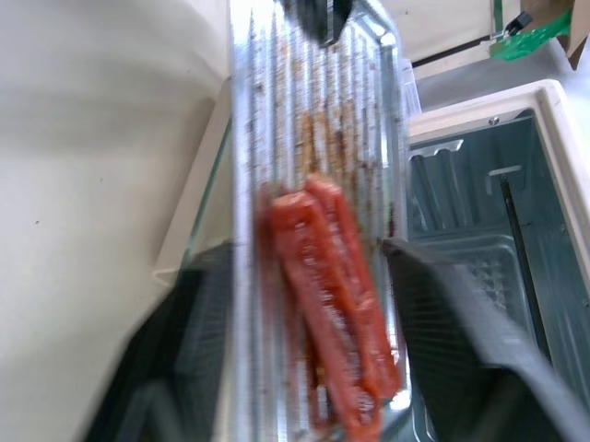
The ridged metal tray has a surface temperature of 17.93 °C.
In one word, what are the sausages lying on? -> Tray
Say the depth of the point at <155, 255>. Report lengths in centimeters. Reply in plain English. -> The photo places the point at <155, 255> at a depth of 15.3 cm.
So how far away from us is the sausages near <331, 304> in this picture? Report lengths in centimeters. Reply in plain English. -> The distance from the camera to the sausages near <331, 304> comes out to 10.8 cm.
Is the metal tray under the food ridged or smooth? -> Ridged
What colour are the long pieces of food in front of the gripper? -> They are a reddish colour.
Which of the point at <414, 264> and the point at <367, 41> is at the greater distance from the camera? Reply in plain English. -> When the point at <414, 264> and the point at <367, 41> are compared by camera distance, the farther is the point at <367, 41>.
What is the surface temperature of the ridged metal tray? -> 17.93 °C
